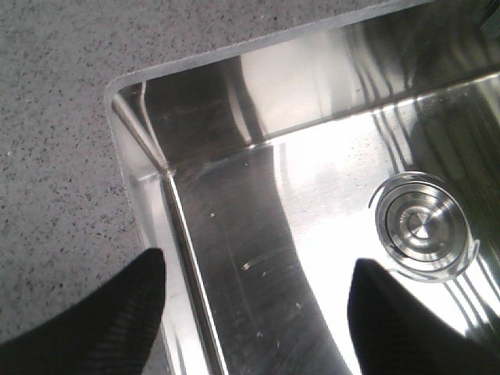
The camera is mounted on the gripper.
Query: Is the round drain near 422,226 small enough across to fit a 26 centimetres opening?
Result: Yes
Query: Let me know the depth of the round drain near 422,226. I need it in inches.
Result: ~18.1 inches
